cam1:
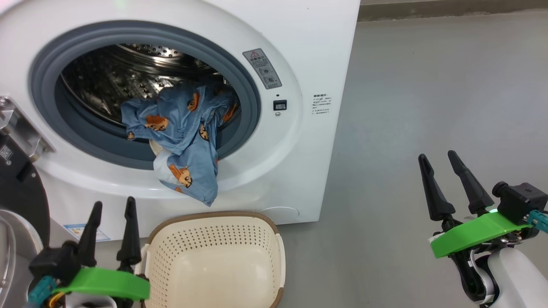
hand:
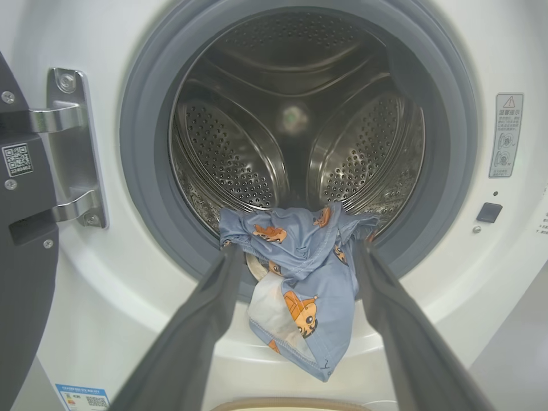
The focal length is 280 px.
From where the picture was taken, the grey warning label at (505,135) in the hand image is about 225 mm away.
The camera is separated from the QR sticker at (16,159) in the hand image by 192 mm.
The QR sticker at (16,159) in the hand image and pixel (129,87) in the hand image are 87 mm apart.
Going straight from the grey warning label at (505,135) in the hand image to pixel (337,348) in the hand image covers 272 mm.
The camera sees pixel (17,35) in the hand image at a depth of 187 mm.
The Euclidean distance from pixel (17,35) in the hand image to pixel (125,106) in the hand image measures 75 mm.
